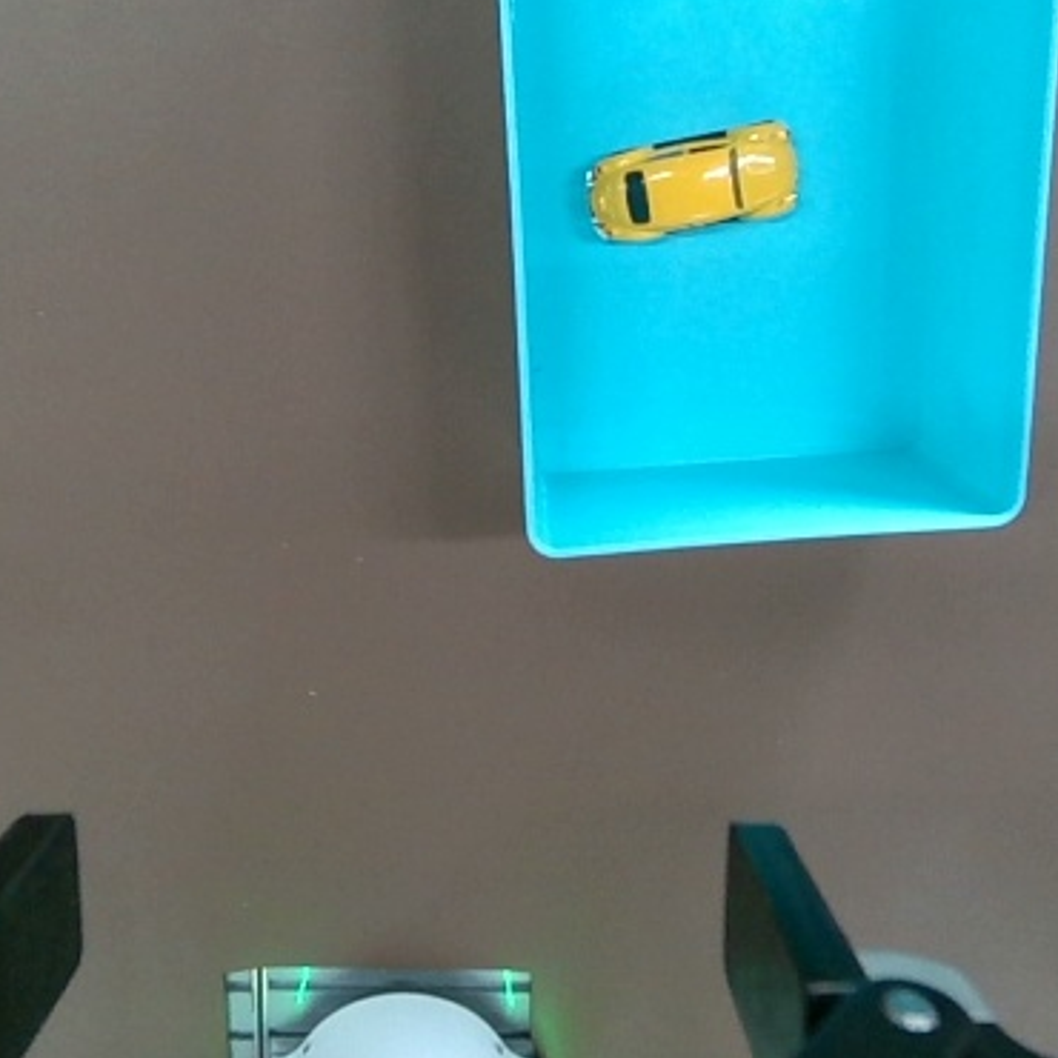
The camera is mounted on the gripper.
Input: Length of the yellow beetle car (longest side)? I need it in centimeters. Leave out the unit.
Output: 10.3
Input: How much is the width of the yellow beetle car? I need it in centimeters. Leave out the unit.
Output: 4.4
